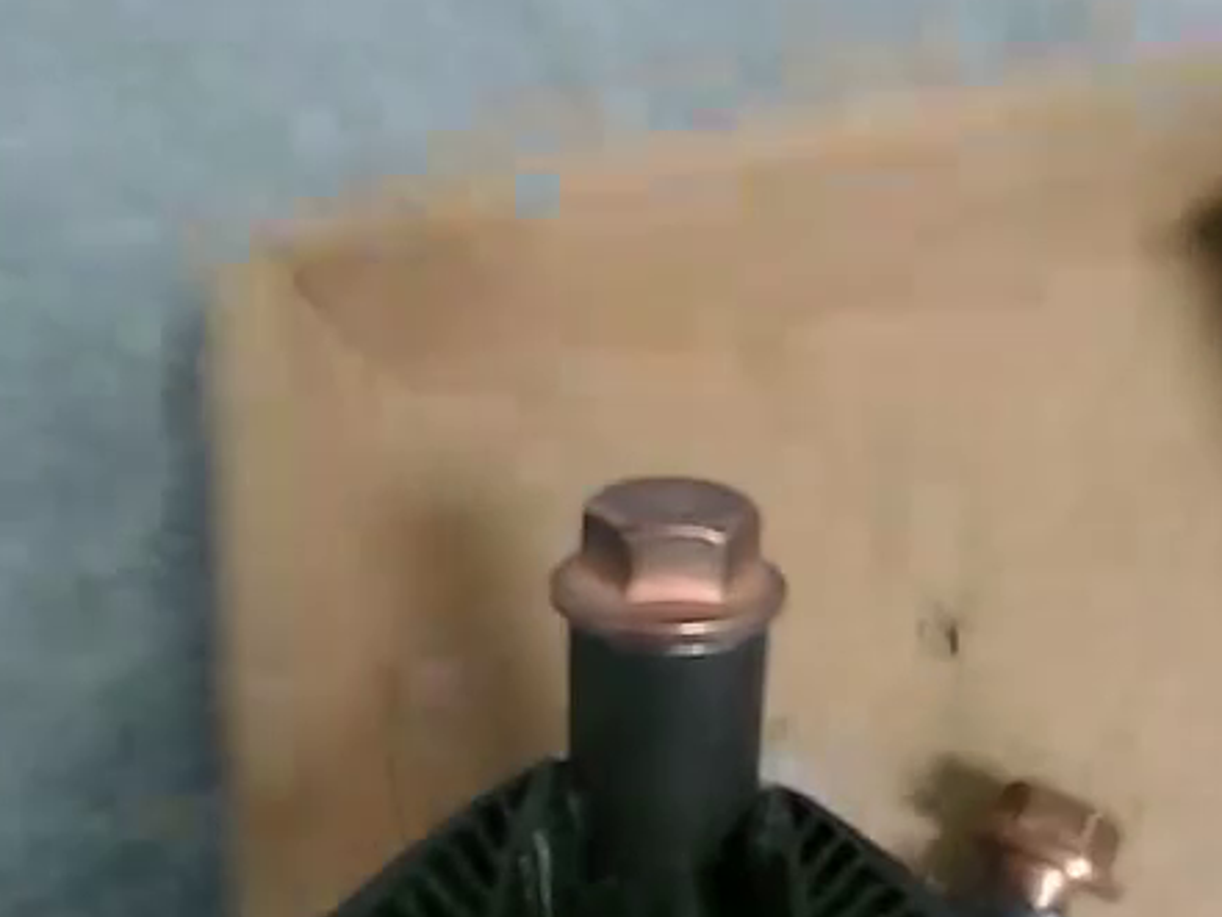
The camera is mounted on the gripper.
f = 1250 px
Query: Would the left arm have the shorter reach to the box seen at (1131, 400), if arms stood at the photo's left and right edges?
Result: no
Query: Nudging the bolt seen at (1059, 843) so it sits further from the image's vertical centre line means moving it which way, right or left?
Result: right
